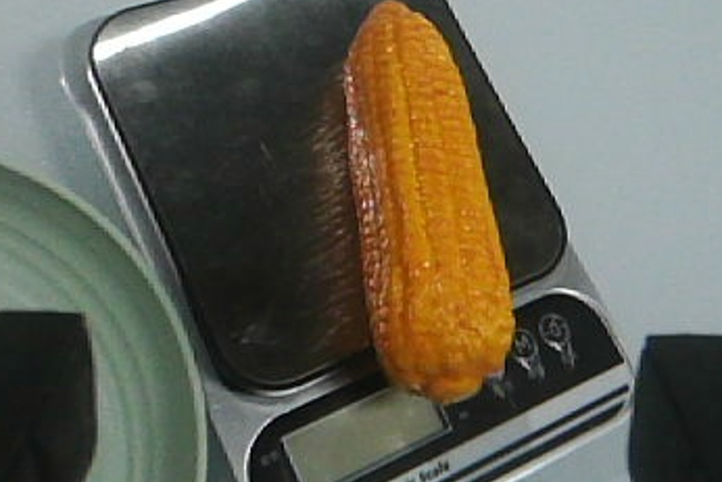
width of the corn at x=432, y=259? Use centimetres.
~4.0 cm
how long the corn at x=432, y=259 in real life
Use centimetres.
~13.0 cm
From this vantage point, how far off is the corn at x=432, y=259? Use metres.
~0.300 m
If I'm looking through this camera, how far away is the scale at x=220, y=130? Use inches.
~13.2 in
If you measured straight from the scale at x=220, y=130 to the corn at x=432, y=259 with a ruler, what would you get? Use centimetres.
~8.6 cm
